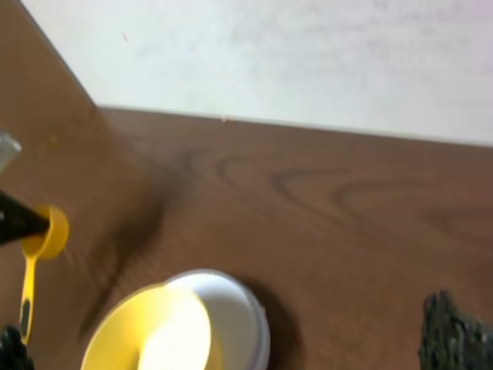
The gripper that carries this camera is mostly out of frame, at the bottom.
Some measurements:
Work out how far left or right the yellow scoop at pixel x=41, y=247 is from the claw. In centimetres, please. Reply in plain English.
=> The side-to-side move that centers the gripper on the yellow scoop at pixel x=41, y=247 is 20 centimeters to the left.
Fingertips: closer than 40 centimeters to the scale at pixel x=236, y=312?
=> Yep.
How far does the hand have to reach forward to get level with the yellow scoop at pixel x=41, y=247 in centimetres? Reply in plain English.
=> Only counting the approach direction, the yellow scoop at pixel x=41, y=247 is forward of the fingertip plane by 32 centimeters.
